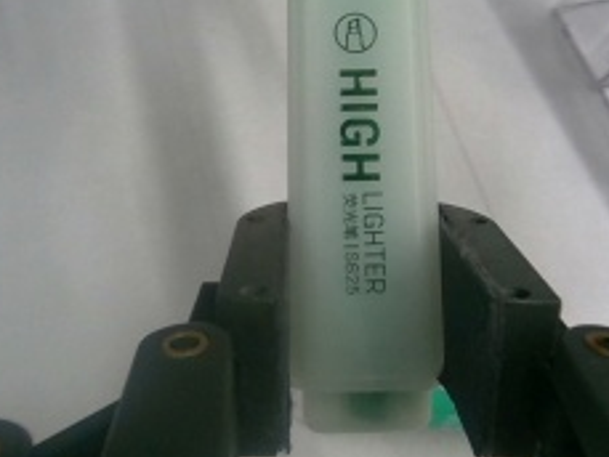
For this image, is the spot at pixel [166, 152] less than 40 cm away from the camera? Yes
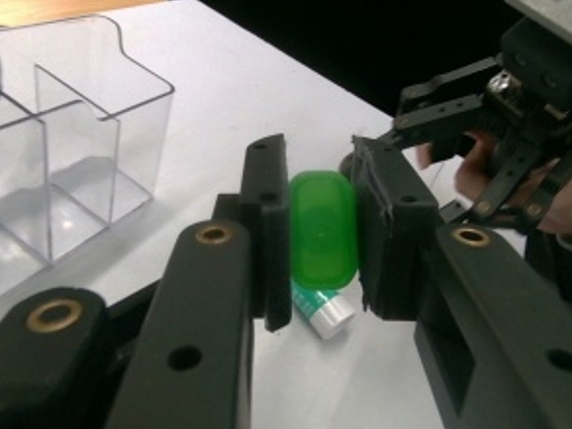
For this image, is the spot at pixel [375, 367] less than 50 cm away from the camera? Yes
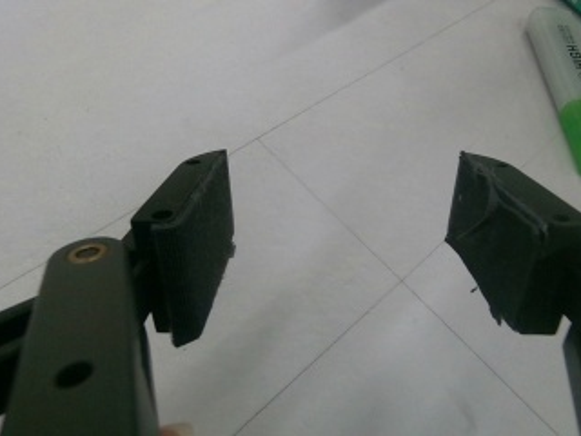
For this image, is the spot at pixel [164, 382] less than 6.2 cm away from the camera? No
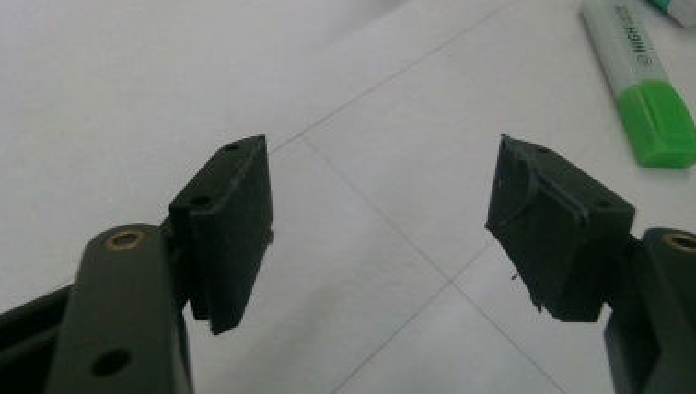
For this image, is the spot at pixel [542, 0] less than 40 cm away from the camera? Yes
